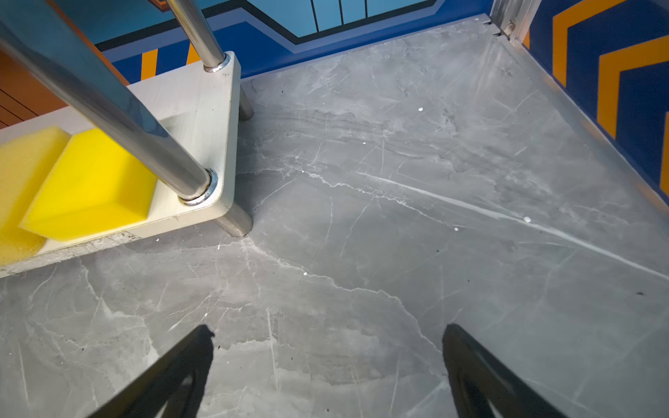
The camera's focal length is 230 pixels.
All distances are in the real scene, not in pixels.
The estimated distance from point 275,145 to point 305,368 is 20.8 cm.
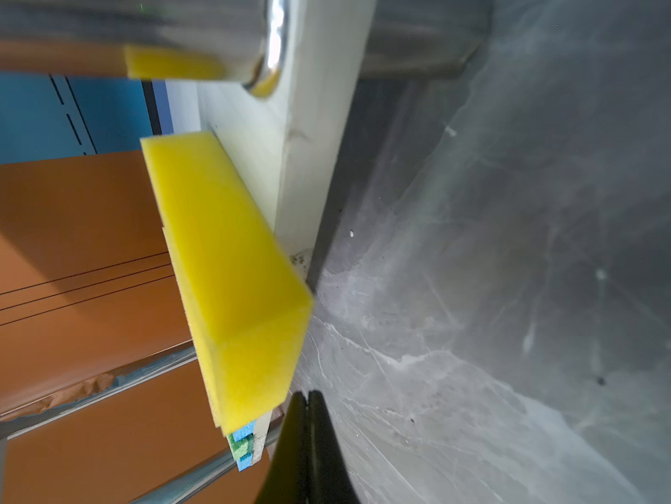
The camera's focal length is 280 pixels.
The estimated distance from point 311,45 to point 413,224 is 8.6 cm.
